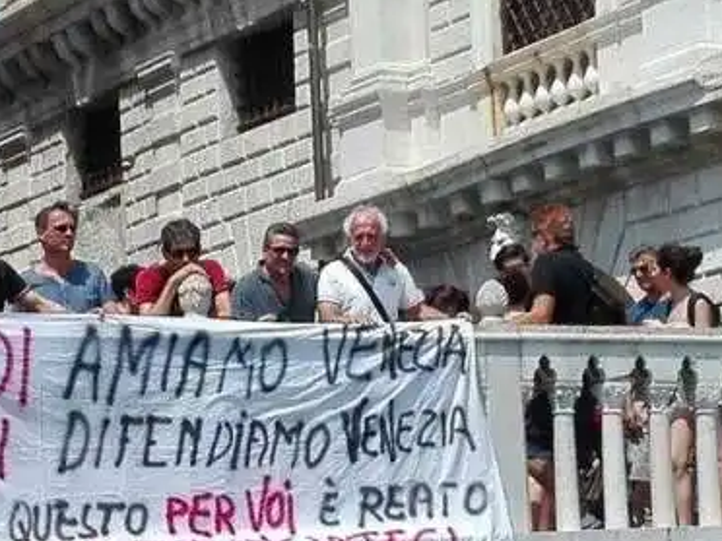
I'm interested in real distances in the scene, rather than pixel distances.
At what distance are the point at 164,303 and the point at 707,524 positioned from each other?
285 centimetres

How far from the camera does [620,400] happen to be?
1565 centimetres

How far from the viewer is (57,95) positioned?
102 ft

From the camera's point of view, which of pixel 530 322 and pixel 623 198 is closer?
pixel 530 322

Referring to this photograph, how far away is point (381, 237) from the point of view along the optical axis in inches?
626

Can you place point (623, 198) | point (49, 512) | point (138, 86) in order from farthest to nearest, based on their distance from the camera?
1. point (138, 86)
2. point (623, 198)
3. point (49, 512)

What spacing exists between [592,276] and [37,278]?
3.12 m

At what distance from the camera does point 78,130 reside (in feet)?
101

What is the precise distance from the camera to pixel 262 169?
27.5 m

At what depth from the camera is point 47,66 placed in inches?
1222

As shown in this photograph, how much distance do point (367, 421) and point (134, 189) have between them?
1467 centimetres

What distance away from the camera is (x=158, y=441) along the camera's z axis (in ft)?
48.9

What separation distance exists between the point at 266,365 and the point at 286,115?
1236 cm

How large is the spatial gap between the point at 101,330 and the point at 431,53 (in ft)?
35.9

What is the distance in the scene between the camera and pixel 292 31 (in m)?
27.3

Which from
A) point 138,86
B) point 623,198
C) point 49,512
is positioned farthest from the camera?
point 138,86

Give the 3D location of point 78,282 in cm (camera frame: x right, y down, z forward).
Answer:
(-138, 6, 1565)

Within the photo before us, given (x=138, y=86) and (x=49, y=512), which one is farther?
(x=138, y=86)

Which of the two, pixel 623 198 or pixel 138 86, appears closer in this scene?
pixel 623 198

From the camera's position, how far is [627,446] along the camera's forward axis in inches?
626

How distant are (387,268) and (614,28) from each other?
7.54 metres

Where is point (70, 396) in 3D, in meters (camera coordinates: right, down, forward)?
(-1.33, 0.58, 14.76)

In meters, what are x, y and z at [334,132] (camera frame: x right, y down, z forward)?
(-0.21, -1.12, 26.16)
